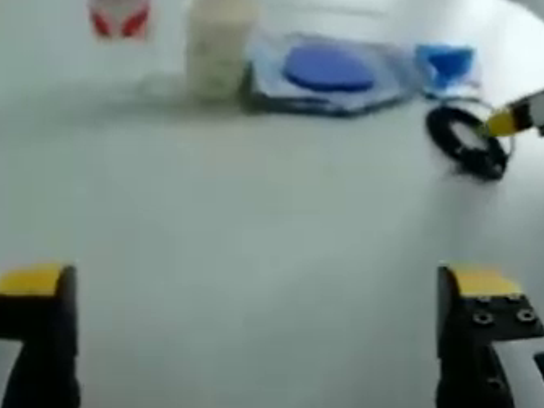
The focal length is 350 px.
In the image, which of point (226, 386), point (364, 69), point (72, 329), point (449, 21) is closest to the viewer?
point (72, 329)

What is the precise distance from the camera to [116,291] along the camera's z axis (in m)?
0.174

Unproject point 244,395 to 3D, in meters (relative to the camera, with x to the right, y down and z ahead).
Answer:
(-0.012, 0.100, 0.158)

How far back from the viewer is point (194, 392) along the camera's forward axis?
153 millimetres

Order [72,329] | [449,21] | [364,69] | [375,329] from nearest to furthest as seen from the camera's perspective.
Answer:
[72,329], [375,329], [364,69], [449,21]

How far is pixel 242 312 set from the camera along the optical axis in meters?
0.186

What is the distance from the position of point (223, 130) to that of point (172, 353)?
171mm

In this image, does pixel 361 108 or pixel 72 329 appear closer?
pixel 72 329

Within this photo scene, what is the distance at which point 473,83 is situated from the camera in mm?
435

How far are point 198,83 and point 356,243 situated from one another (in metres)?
0.178

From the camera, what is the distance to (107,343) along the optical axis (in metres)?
0.156

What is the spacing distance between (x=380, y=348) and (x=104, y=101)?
274 mm

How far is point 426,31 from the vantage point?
1.752 ft

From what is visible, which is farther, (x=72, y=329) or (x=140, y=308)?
(x=140, y=308)

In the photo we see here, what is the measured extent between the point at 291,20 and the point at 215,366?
16.68 inches

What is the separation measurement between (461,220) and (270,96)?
0.196m

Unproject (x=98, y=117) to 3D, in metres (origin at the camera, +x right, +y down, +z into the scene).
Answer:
(-0.138, -0.063, 0.242)

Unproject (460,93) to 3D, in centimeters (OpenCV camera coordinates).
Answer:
(25.5, -13.4, 39.6)

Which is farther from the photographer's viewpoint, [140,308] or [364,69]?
[364,69]

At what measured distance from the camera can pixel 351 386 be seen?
17.1 cm

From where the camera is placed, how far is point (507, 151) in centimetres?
34.6

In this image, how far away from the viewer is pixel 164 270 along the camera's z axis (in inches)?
7.43

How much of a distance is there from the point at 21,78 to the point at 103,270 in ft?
0.704
